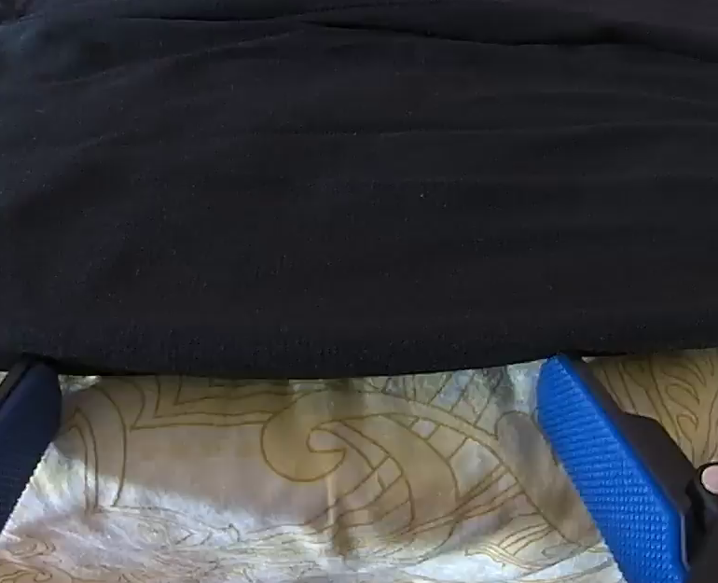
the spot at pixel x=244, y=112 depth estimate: 18.1 cm
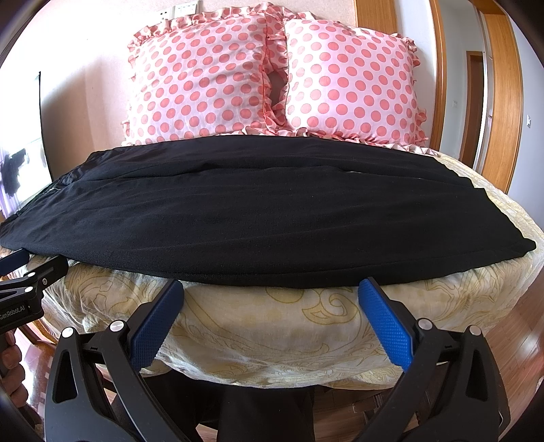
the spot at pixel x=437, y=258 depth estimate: 11.9 cm
